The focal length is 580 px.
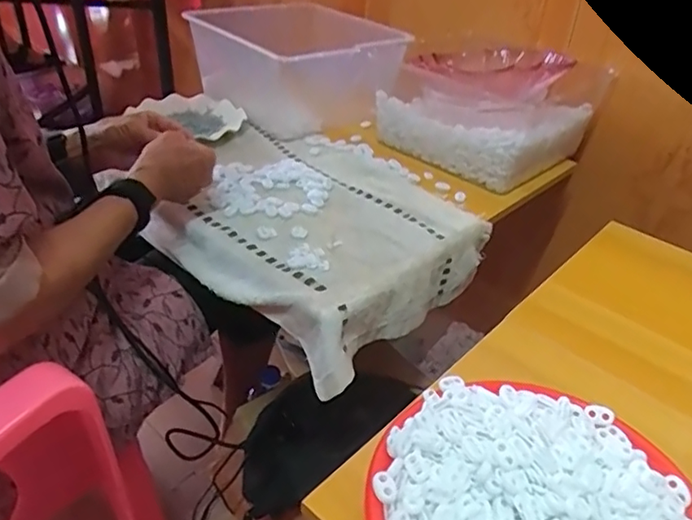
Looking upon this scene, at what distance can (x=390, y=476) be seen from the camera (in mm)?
403

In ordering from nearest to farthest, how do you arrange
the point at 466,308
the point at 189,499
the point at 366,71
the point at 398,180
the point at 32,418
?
the point at 32,418, the point at 398,180, the point at 366,71, the point at 189,499, the point at 466,308

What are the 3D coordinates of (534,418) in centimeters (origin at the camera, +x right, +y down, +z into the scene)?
(14.6, 12.2, 44.6)

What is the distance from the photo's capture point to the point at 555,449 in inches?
16.78

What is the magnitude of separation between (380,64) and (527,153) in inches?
10.66

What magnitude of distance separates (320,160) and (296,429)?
1.233ft

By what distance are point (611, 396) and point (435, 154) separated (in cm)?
43.3

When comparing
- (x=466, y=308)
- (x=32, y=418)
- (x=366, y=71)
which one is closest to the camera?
(x=32, y=418)

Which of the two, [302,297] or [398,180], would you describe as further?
[398,180]

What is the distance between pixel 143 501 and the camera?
0.710 m

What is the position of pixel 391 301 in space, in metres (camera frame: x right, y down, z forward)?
(0.051, 0.046, 0.639)

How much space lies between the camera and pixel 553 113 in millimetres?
851

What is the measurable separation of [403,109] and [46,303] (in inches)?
21.94

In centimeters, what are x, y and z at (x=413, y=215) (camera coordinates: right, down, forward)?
(8.6, -5.7, 73.7)

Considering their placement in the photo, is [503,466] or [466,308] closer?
[503,466]

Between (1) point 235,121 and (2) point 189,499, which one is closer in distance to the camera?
(1) point 235,121

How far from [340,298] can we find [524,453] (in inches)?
9.97

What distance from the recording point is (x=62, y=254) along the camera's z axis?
50.6cm

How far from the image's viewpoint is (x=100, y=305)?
0.610m

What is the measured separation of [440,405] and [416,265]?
24.4 cm

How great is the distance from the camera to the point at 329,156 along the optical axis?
0.854m

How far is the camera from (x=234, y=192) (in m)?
0.748

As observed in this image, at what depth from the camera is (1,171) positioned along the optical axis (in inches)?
16.23
